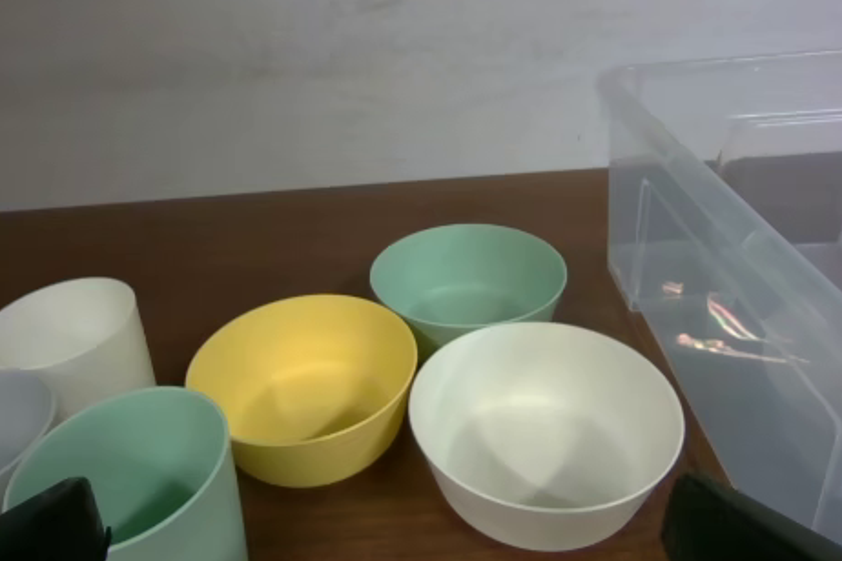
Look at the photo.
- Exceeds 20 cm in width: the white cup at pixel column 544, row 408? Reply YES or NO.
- NO.
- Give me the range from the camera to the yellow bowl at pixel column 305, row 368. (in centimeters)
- 36.3 cm.
